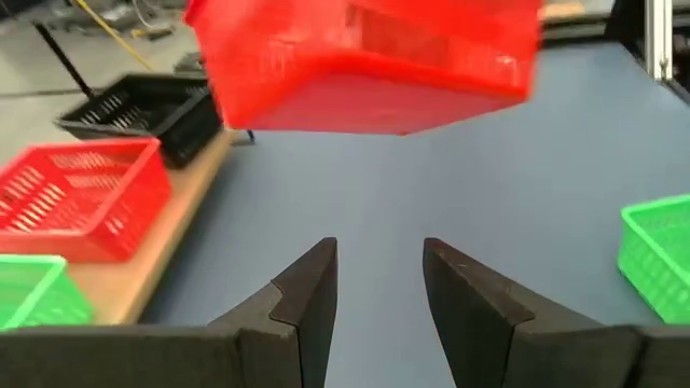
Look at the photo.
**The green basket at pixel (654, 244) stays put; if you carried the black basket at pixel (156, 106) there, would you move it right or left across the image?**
right

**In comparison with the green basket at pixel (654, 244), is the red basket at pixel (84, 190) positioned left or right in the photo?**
left

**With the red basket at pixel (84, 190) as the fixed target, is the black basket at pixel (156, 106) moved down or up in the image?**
down

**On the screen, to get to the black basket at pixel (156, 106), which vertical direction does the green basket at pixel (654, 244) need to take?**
up

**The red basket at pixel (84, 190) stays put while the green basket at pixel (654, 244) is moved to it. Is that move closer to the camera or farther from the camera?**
farther

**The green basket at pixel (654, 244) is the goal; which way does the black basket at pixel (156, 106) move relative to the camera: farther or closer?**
closer

